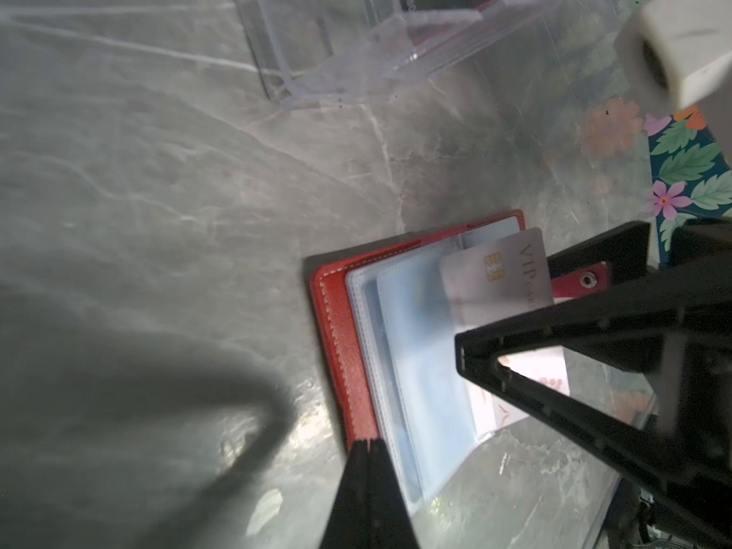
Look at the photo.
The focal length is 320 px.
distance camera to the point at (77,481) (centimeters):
8
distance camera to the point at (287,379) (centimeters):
11
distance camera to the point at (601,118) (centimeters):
35
